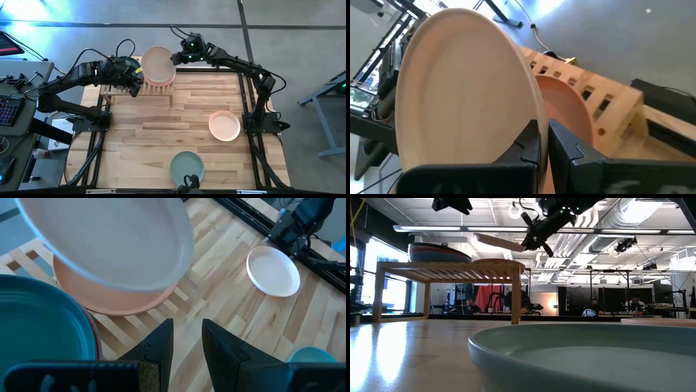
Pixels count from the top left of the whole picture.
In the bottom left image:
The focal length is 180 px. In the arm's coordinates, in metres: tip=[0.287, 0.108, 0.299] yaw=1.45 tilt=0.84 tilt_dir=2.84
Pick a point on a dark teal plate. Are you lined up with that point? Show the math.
Dark teal plate: at (37, 332)
Going straight down, the gripper lands at: (151, 368)
Gap right in the image ≈ -0.139 m
Gap up in the image ≈ 0.017 m
Image right, in the arm's axes = (cos(yaw), sin(yaw)) = (cos(1.45), sin(1.45)) = (0.121, 0.993)
Image up, in the arm's axes = (-sin(yaw), cos(yaw)) = (-0.993, 0.121)
Move = gap right × image right + gap up × image up = -0.139 × (0.121, 0.993) + 0.017 × (-0.993, 0.121) = (-0.034, -0.136) m
Goal = tip + move = (0.287, 0.108) + (-0.034, -0.136) = (0.253, -0.028) m
Length of the move = √((-0.034)² + (-0.136)²) = 0.140 m
Lined up (within 0.02 m)? 0.140 ≥ 0.02, so no
